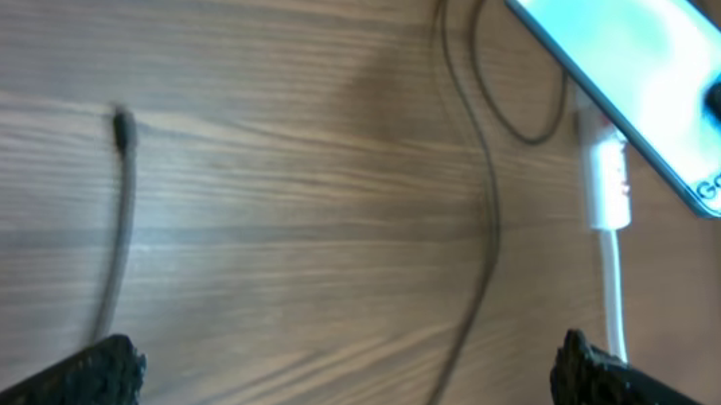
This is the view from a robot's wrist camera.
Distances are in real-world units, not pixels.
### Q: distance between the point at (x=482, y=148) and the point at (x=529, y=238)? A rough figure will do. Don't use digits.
twelve centimetres

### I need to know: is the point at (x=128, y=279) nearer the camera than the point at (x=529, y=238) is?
yep

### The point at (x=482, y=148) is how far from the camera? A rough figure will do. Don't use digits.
forty-four centimetres

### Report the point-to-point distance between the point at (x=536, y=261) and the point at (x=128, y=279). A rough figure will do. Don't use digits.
forty centimetres

